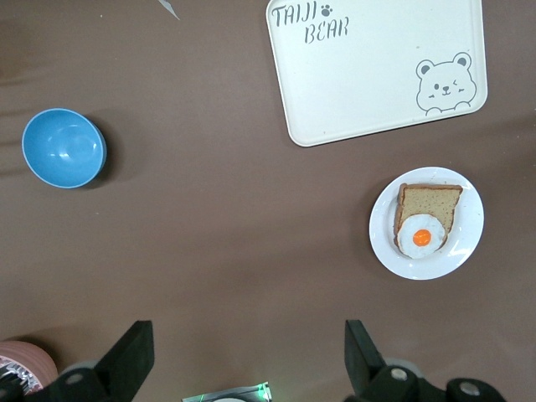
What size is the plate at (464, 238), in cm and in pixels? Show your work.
Physical size ≈ 21.7 cm
Opposite edges: (369, 223), (483, 223)
Size in the image = 483 - 369 = 114 px
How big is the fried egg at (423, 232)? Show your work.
Physical size ≈ 8.8 cm
Opposite edges: (399, 245), (441, 224)
Size in the image = √((441 - 399)² + (245 - 224)²) = 47 px
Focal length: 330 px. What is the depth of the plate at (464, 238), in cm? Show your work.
Distance from the camera = focal length × physical size / size in the image = 330 × 21.7 / 114 = 62.8 cm
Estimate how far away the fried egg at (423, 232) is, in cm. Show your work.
Distance from the camera = focal length × physical size / size in the image = 330 × 8.8 / 47 = 61.8 cm
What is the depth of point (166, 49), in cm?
57.2
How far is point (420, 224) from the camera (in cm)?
61.2
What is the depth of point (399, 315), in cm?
68.0
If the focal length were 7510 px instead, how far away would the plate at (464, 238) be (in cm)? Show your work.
Distance from the camera = focal length × physical size / size in the image = 7510 × 21.7 / 114 = 1429.5 cm
